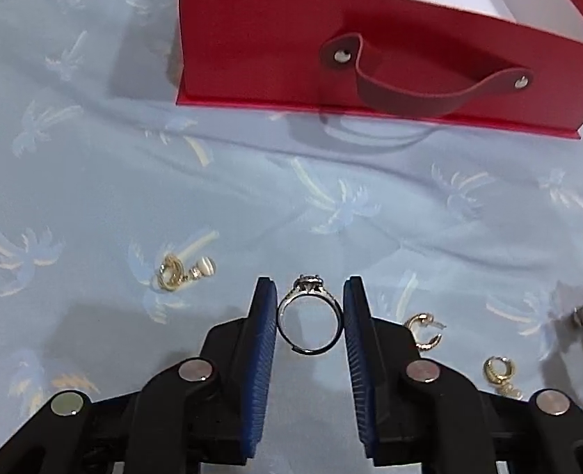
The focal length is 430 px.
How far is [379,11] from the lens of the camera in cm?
20.5

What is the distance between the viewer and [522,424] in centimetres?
6.4

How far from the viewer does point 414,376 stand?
0.08m

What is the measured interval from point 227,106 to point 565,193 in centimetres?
24.3

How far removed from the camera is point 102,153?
22.4cm

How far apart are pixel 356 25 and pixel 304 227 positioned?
0.12 m

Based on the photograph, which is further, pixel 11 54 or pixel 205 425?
pixel 11 54

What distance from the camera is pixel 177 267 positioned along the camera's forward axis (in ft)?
0.64

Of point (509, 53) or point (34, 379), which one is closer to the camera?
point (34, 379)

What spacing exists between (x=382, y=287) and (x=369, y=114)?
0.420 feet

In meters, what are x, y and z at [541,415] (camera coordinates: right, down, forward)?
(0.041, 0.032, 0.059)

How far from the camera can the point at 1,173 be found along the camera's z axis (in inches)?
8.11

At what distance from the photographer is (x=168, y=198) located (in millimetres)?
214

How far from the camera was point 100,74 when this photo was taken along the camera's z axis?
0.27 meters

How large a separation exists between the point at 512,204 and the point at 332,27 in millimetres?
156

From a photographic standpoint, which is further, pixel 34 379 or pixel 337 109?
pixel 337 109

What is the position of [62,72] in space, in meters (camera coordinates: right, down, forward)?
(-0.168, -0.113, 0.263)

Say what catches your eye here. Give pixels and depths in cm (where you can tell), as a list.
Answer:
- silver ring [309,323]
- hoop [424,330]
- open red box [378,60]: 23.1 cm
